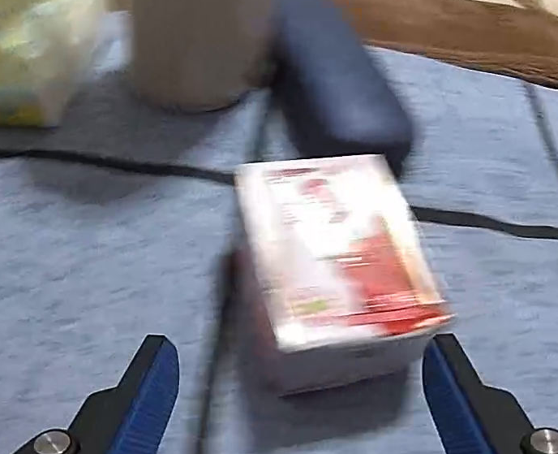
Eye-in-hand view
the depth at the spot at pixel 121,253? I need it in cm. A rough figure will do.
17
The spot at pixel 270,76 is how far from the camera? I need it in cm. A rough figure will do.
24
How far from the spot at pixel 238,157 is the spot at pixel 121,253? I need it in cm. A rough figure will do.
7
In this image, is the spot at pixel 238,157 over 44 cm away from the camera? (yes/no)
No
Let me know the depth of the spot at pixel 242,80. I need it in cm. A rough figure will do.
22
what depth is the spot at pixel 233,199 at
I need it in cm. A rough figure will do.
20
